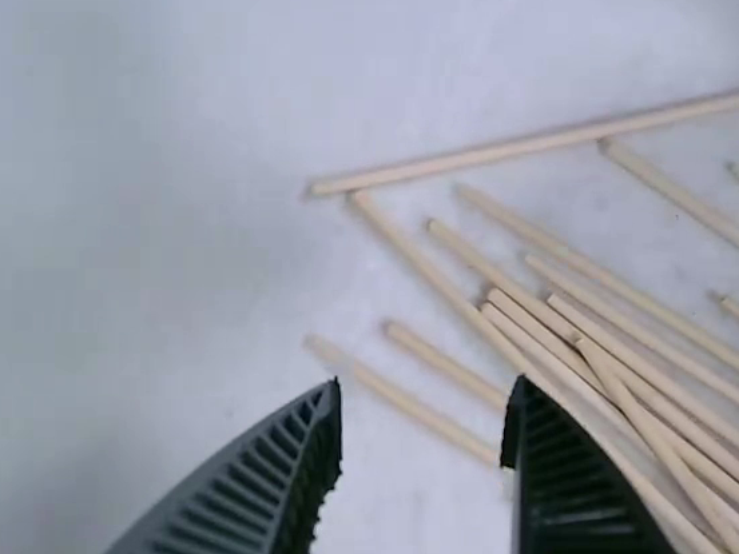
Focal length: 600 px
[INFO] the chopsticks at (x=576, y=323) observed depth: 20.8 centimeters
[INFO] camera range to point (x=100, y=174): 23.4 centimeters
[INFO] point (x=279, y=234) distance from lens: 22.4 centimeters
